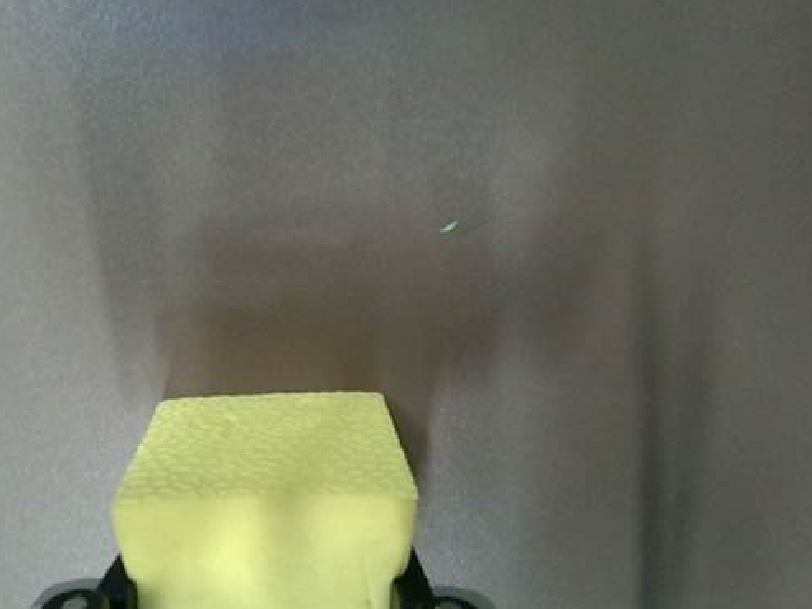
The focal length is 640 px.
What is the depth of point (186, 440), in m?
0.14
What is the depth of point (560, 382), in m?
0.18
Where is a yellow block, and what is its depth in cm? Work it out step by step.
Position in the image: (266, 507)
Edges: (121, 554), (407, 554)
Span in the image = 407 - 121 = 286 px
True span: about 5.5 cm
Distance = focal length * true span / span in the image = 640 * 5.5 / 286 = 12.3 cm
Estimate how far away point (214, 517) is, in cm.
11.9
